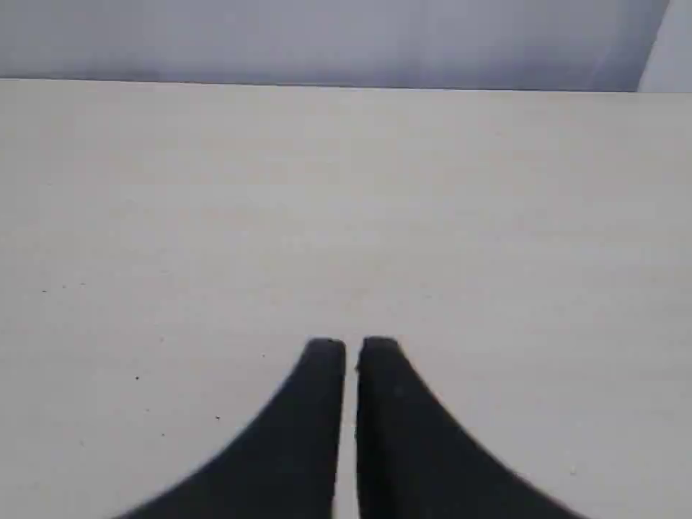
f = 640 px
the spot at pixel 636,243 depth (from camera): 455 mm.
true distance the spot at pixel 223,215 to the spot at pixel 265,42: 285 mm.
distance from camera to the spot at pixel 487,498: 67 mm.
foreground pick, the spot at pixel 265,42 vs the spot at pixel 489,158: The spot at pixel 489,158.
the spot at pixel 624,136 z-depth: 592 mm.
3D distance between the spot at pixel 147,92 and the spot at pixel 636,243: 480 mm.
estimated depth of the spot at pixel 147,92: 655 mm.
